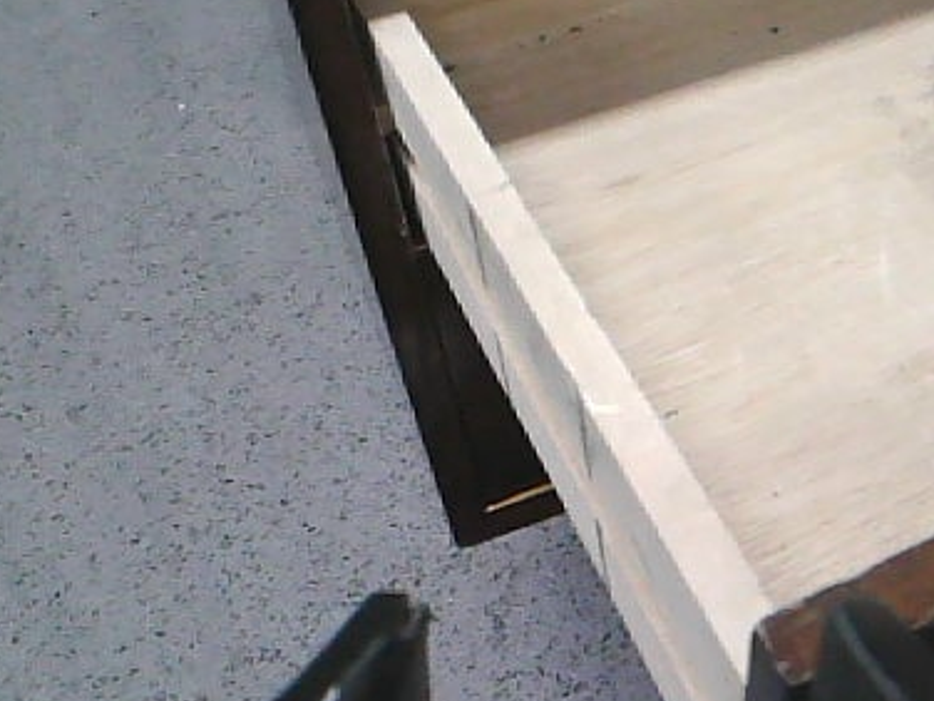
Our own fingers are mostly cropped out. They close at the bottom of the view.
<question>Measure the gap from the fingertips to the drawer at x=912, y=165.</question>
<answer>0.213 m.</answer>
